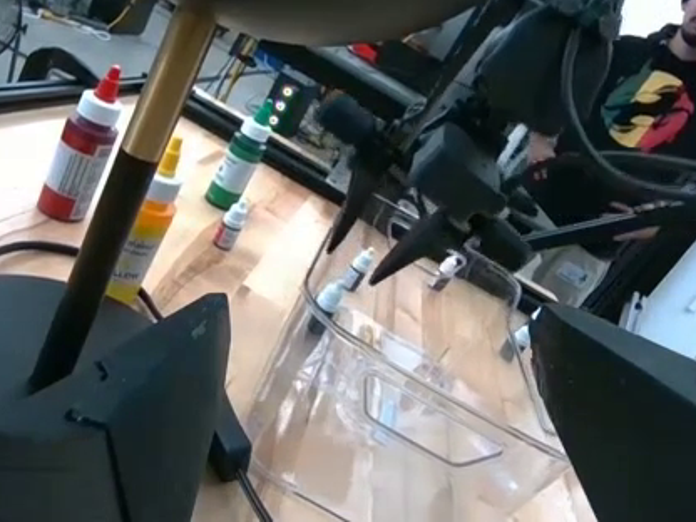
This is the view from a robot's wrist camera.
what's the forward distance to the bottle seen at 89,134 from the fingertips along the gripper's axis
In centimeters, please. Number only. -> 29.5
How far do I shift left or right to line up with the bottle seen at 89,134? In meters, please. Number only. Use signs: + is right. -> -0.192
